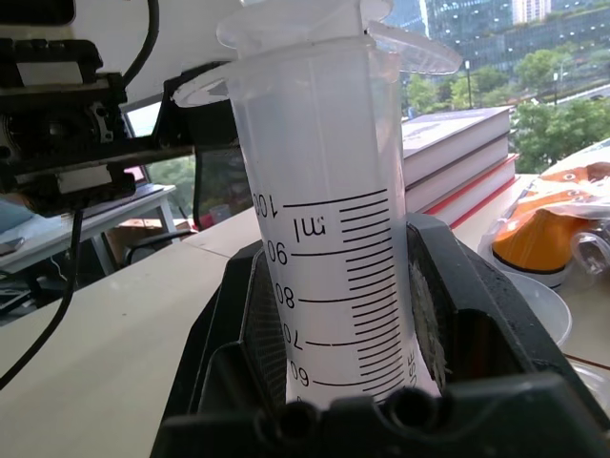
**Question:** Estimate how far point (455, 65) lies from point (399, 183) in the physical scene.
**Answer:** The actual distance between point (399, 183) and point (455, 65) is close to 3.0 cm.

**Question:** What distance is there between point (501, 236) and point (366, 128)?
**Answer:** Point (366, 128) lies at a distance from point (501, 236) of about 26.7 cm.

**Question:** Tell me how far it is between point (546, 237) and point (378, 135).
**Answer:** The straight-line distance between point (546, 237) and point (378, 135) is 25.8 cm.

